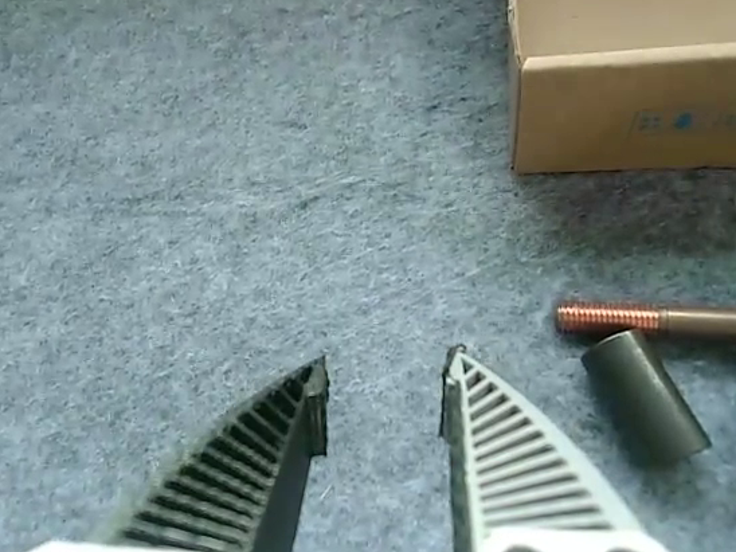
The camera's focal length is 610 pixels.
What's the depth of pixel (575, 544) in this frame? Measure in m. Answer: Around 0.077 meters
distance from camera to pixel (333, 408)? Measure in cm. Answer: Around 18.4 centimeters
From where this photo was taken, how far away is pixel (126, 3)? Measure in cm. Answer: Around 28.2 centimeters
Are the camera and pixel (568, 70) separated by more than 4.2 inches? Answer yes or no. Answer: Yes
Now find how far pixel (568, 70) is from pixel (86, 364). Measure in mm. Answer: Around 177 millimeters
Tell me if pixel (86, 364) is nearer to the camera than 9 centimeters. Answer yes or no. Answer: No
